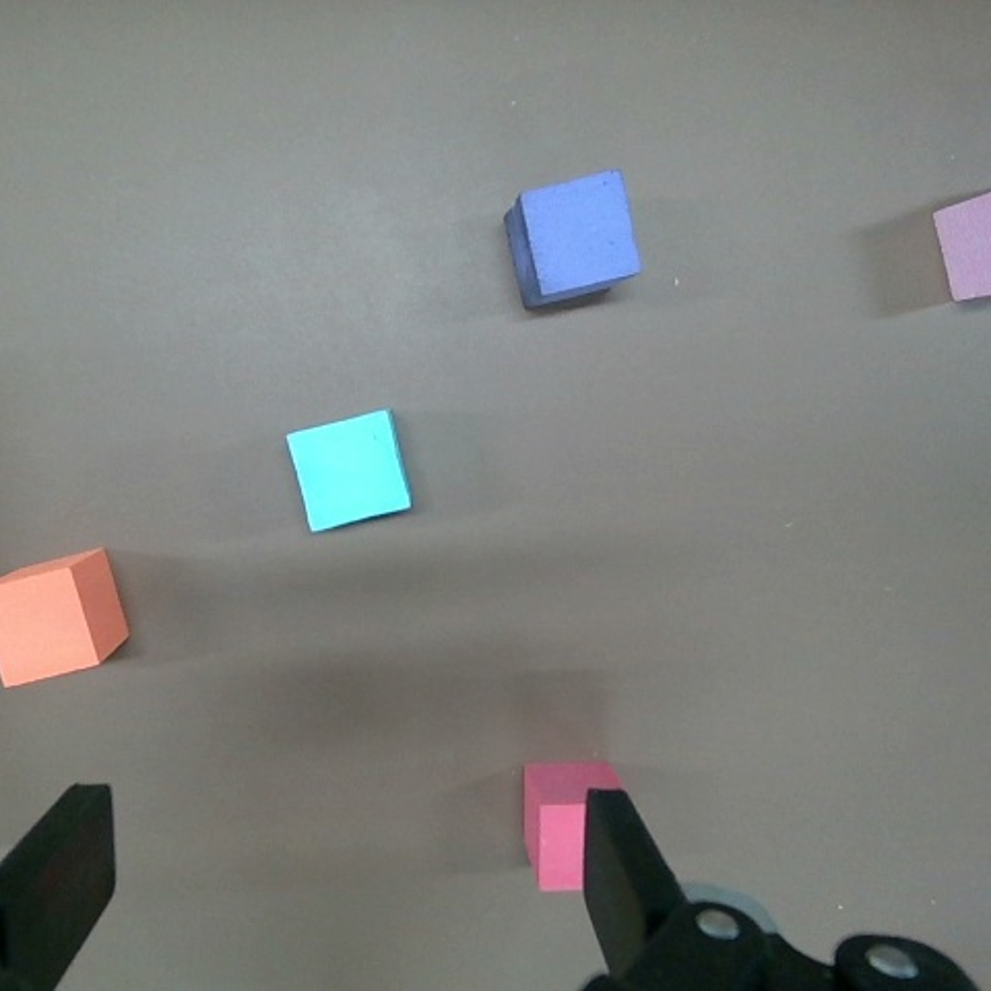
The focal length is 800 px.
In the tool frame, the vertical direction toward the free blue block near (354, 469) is up.
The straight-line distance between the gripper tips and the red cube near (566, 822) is 380 mm.
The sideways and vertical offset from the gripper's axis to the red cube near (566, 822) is 112 mm to the right and 166 mm down.
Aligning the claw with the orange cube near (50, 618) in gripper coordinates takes 199 mm to the left and 32 mm down.
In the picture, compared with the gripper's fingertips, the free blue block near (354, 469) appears higher.
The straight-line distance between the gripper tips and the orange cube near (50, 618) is 365 mm.
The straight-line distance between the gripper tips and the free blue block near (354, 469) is 314 mm.
